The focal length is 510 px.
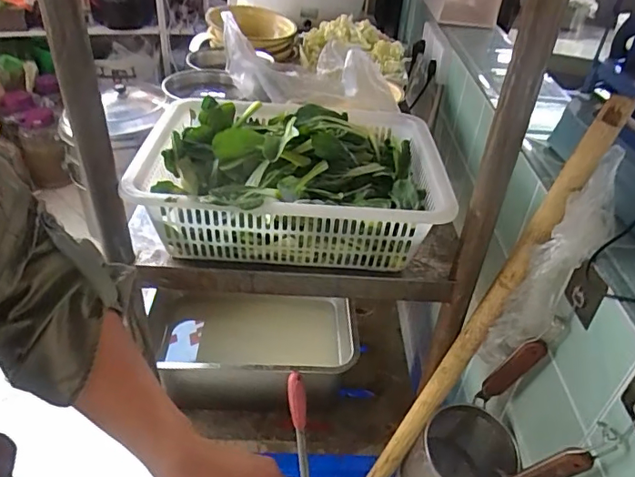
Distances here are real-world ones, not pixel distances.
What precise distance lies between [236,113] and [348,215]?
1.047 feet

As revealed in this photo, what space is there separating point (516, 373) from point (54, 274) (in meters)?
0.571

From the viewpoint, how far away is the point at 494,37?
1144 millimetres

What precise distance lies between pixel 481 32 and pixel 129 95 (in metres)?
1.307

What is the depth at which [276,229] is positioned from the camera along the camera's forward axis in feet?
2.022

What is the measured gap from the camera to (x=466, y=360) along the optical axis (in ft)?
2.333

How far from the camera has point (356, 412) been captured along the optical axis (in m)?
0.932

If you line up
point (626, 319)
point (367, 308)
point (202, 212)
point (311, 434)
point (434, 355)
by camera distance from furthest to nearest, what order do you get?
point (367, 308)
point (311, 434)
point (434, 355)
point (202, 212)
point (626, 319)

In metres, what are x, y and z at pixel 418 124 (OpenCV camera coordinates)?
(0.154, -0.175, 0.781)

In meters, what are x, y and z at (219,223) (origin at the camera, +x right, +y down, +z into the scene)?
(-0.117, -0.018, 0.610)

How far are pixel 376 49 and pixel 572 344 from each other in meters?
0.729

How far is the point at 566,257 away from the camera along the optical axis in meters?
0.564

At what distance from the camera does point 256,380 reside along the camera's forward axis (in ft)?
2.812

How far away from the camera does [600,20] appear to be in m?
1.613

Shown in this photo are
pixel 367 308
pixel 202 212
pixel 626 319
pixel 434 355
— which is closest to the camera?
pixel 626 319

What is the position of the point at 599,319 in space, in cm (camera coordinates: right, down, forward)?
(30.0, 8.7, 54.2)

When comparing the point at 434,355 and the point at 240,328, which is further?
the point at 240,328

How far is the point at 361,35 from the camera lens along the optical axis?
110.3cm

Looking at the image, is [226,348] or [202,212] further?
[226,348]

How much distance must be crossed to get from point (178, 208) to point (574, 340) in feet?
1.584

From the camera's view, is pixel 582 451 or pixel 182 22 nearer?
pixel 582 451

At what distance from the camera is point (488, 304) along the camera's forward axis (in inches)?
26.31

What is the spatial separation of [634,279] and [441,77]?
65.6 cm
